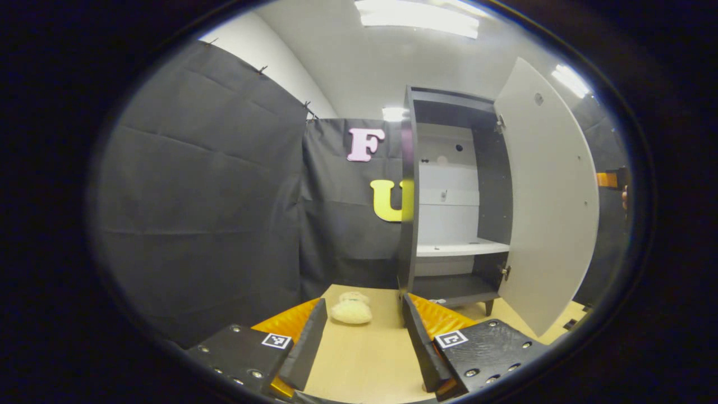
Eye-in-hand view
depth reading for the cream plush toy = 59.3 centimetres
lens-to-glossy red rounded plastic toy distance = Not in view
